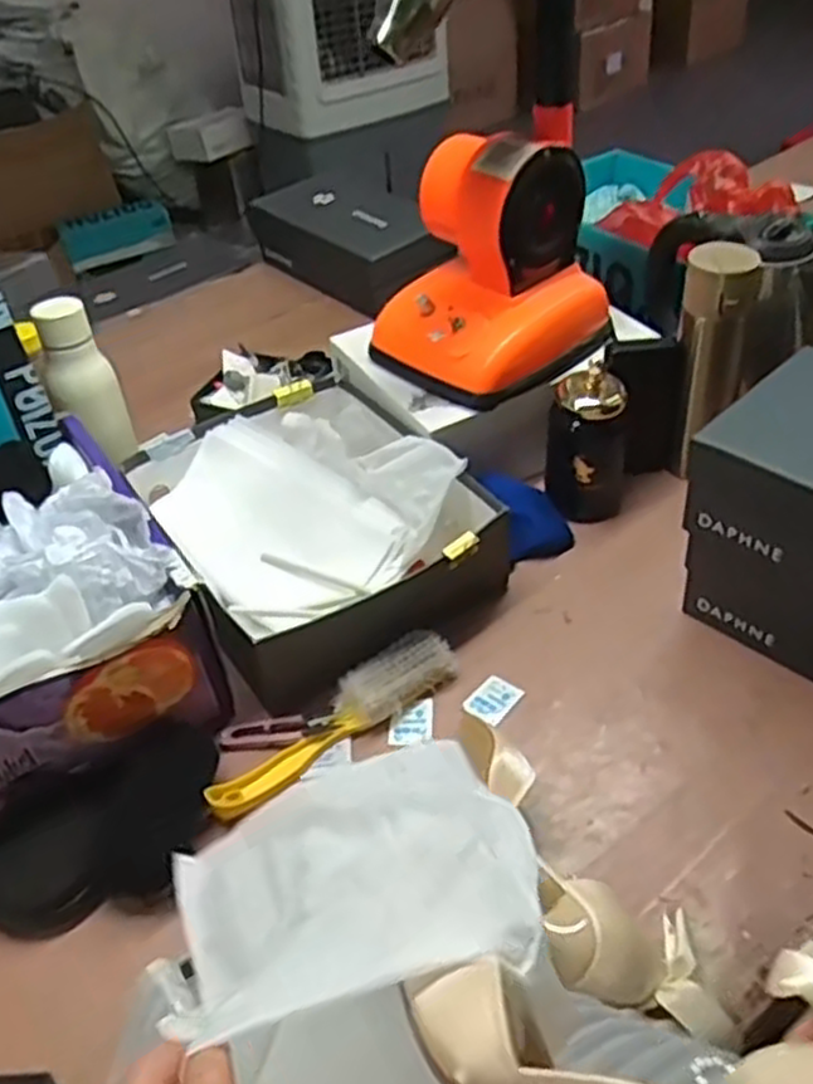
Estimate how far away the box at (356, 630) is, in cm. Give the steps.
Opposite edges: (222, 653), (507, 529)
Actual size across the view ≈ 29.7 cm
Size in pixels = √((507 − 222)² + (653 − 529)²) = 311 px
Focal length ≈ 910 px
Distance = focal length × actual size / size in pixels = 910 × 29.7 / 311 = 86.9 cm
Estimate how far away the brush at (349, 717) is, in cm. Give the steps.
Opposite edges: (207, 802), (449, 644)
Actual size across the view ≈ 23.7 cm
Size in pixels = √((449 − 207)² + (802 − 644)²) = 289 px
Distance = focal length × actual size / size in pixels = 910 × 23.7 / 289 = 74.6 cm
